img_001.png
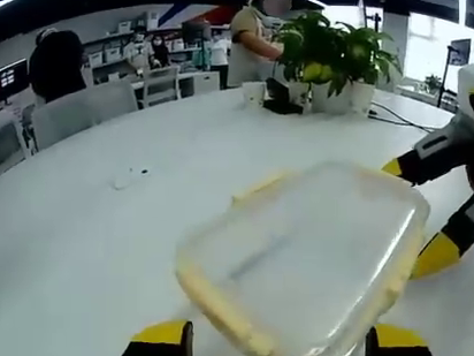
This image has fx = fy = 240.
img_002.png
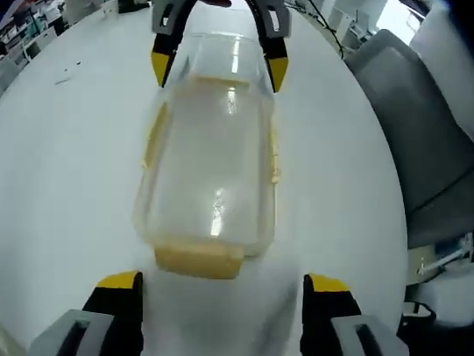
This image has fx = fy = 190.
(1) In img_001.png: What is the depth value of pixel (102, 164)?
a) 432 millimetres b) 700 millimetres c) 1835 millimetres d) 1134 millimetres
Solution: a)
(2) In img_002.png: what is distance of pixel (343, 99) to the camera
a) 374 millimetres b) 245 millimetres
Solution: b)
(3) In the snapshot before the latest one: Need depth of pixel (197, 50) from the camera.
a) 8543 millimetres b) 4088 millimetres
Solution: b)
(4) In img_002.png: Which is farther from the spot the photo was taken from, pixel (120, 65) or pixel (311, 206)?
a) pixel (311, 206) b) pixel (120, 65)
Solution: b)
